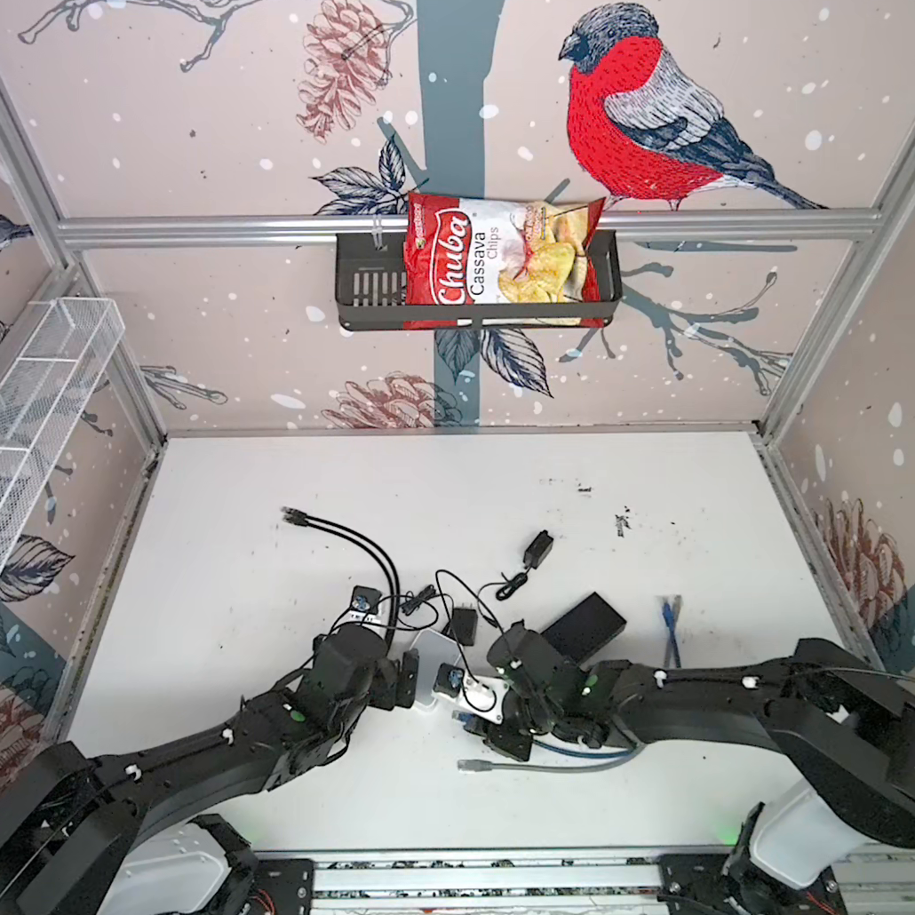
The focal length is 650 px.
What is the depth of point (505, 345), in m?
1.167
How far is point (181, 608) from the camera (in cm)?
101.2
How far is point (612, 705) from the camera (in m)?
0.620
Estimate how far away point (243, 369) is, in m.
1.190
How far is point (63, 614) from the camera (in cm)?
99.2
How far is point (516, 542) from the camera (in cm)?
107.1
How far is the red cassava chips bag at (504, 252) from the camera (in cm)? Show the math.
Real span ≈ 13.9 cm
Opposite edges: (503, 304), (504, 199)
Span in pixels = √((504 - 503)² + (304 - 199)²) = 105 px
Distance from the camera = focal length × real span / span in pixels = 650 × 13.9 / 105 = 86.0 cm
